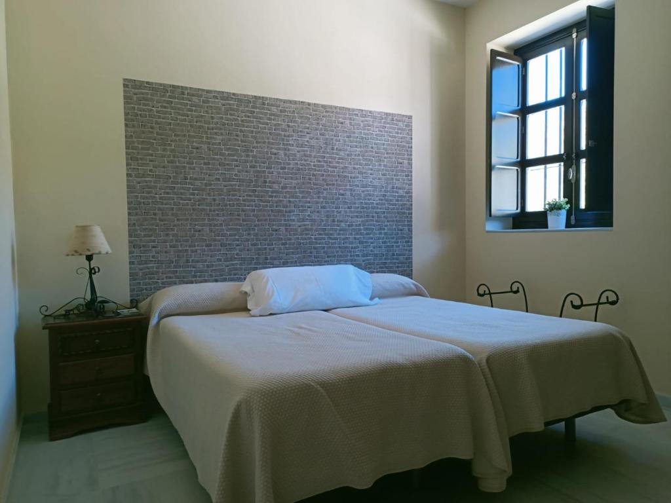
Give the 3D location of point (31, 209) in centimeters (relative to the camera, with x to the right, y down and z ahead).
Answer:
(-187, -26, 295)

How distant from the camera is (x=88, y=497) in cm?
204

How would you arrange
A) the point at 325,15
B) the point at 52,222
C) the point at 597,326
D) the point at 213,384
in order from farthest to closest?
1. the point at 325,15
2. the point at 52,222
3. the point at 597,326
4. the point at 213,384

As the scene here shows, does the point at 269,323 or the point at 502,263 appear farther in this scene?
the point at 502,263

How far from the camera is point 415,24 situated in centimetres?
431

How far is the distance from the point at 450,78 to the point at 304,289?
2656 millimetres

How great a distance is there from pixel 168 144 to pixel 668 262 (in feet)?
11.0

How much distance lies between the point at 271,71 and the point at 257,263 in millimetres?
1464

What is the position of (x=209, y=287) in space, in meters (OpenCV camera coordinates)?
(-0.82, 0.23, 3.13)

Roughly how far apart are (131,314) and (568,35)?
401 cm

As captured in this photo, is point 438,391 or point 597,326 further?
point 597,326

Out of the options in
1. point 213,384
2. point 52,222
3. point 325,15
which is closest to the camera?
point 213,384

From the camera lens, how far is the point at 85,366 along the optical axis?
2760 millimetres

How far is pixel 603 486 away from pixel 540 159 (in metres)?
2.92

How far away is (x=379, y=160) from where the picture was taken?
414 cm

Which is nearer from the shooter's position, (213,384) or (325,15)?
(213,384)

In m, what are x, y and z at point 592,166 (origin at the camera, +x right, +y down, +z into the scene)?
(1.84, -0.61, 3.43)

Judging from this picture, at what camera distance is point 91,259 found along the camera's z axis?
2.89 meters

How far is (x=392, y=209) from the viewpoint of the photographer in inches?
166

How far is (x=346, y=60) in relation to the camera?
13.0 feet

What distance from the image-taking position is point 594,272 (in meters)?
3.46

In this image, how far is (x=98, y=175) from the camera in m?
3.13

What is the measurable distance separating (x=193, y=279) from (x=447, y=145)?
8.66 ft
